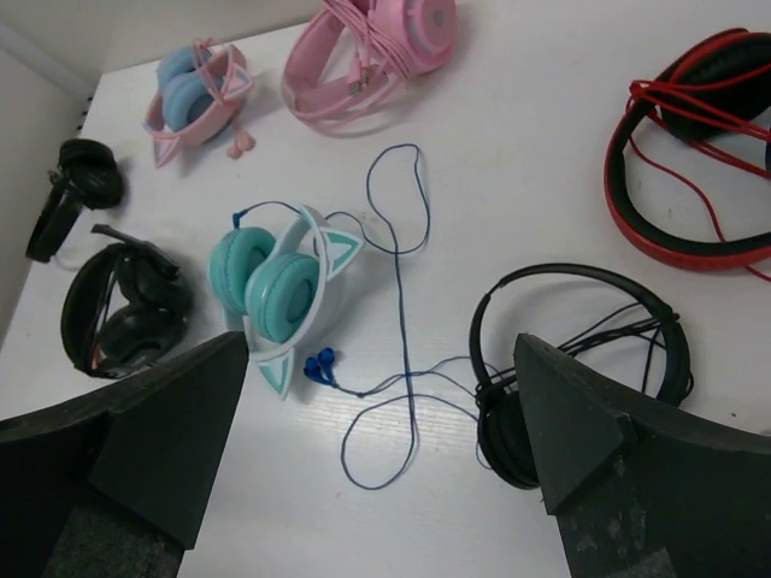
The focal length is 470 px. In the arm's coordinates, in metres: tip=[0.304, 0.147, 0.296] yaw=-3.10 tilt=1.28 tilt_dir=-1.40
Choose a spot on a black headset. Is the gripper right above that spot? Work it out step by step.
Black headset: pixel (501, 432)
Going straight down, the gripper lands at: (504, 419)
Gap right in the picture ≈ -0.002 m
Gap up in the picture ≈ -0.009 m
Picture right, in the arm's axes = (cos(yaw), sin(yaw)) = (cos(-3.10), sin(-3.10)) = (-0.999, -0.042)
Picture up, in the arm's axes = (-sin(yaw), cos(yaw)) = (0.042, -0.999)
Move = gap right × picture right + gap up × picture up = -0.002 × (-0.999, -0.042) + (-0.009) × (0.042, -0.999) = (0.002, 0.009) m
New position = tip + move = (0.304, 0.147) + (0.002, 0.009) = (0.306, 0.156) m
Distance to move = √(0.002² + 0.009²) = 0.009 m
Lined up (within 0.02 m)? 0.009 < 0.02, so yes
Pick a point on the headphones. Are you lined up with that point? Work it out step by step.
Headphones: pixel (142, 330)
Going straight down, the gripper lands at: (504, 419)
Gap right in the picture ≈ -0.361 m
Gap up in the picture ≈ 0.099 m
Picture right, in the arm's axes = (cos(yaw), sin(yaw)) = (cos(-3.10), sin(-3.10)) = (-0.999, -0.042)
Picture up, in the arm's axes = (-sin(yaw), cos(yaw)) = (0.042, -0.999)
Move = gap right × picture right + gap up × picture up = -0.361 × (-0.999, -0.042) + 0.099 × (0.042, -0.999) = (0.365, -0.084) m
New position = tip + move = (0.304, 0.147) + (0.365, -0.084) = (0.669, 0.063) m
Distance to move = √(0.365² + (-0.084)²) = 0.375 m
Lined up (within 0.02 m)? 0.375 ≥ 0.02, so no
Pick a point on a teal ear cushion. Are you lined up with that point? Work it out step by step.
Teal ear cushion: pixel (280, 289)
Going straight down, the gripper lands at: (504, 419)
Gap right in the picture ≈ -0.188 m
Gap up in the picture ≈ 0.118 m
Picture right, in the arm's axes = (cos(yaw), sin(yaw)) = (cos(-3.10), sin(-3.10)) = (-0.999, -0.042)
Picture up, in the arm's axes = (-sin(yaw), cos(yaw)) = (0.042, -0.999)
Move = gap right × picture right + gap up × picture up = -0.188 × (-0.999, -0.042) + 0.118 × (0.042, -0.999) = (0.193, -0.110) m
New position = tip + move = (0.304, 0.147) + (0.193, -0.110) = (0.497, 0.037) m
Distance to move = √(0.193² + (-0.110)²) = 0.222 m
Lined up (within 0.02 m)? 0.222 ≥ 0.02, so no
